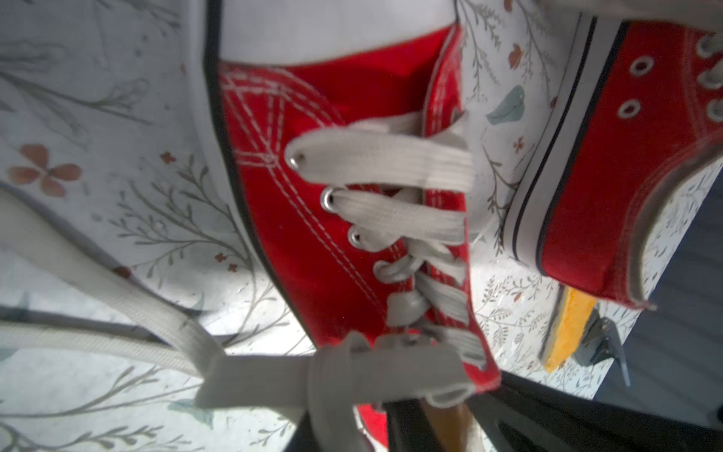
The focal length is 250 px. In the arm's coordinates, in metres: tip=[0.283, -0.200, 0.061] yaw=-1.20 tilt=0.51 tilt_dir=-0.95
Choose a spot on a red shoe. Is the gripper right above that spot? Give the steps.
Red shoe: at (633, 132)
Going straight down, the gripper lands at: (319, 301)
Gap right in the image ≈ 0.161 m
Gap up in the image ≈ 0.077 m
Image right, in the arm's axes = (cos(yaw), sin(yaw)) = (cos(-1.20), sin(-1.20)) = (0.362, -0.932)
Image up, in the arm's axes = (-sin(yaw), cos(yaw)) = (0.932, 0.362)
Move = gap right * image right + gap up * image up = 0.161 * (0.362, -0.932) + 0.077 * (0.932, 0.362) = (0.130, -0.122) m
Target = tip + move = (0.283, -0.200) + (0.130, -0.122) = (0.413, -0.322) m
Distance to move = sqrt(0.130^2 + (-0.122)^2) = 0.178 m
Lined up (within 0.02 m)? 0.178 >= 0.02, so no
